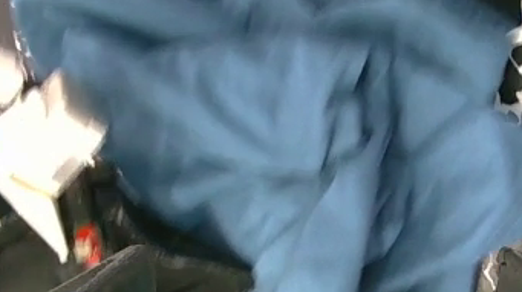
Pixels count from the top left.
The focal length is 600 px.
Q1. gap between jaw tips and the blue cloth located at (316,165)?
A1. roughly 0.135 m

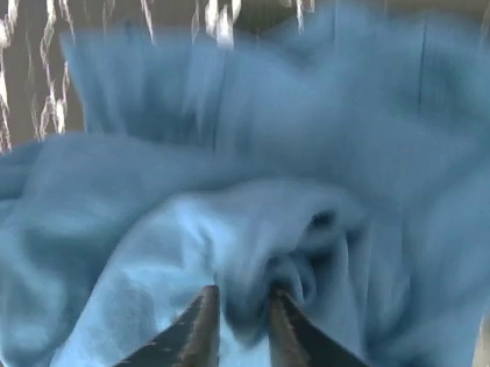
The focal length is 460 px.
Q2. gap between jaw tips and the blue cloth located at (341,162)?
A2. roughly 0.100 m

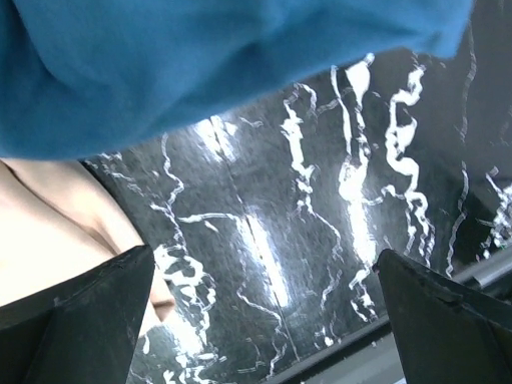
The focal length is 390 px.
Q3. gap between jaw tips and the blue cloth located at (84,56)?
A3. roughly 0.090 m

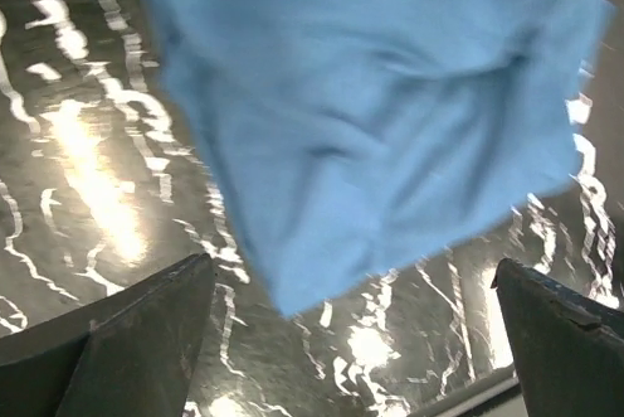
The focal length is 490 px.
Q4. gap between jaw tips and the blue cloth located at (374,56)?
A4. roughly 0.129 m

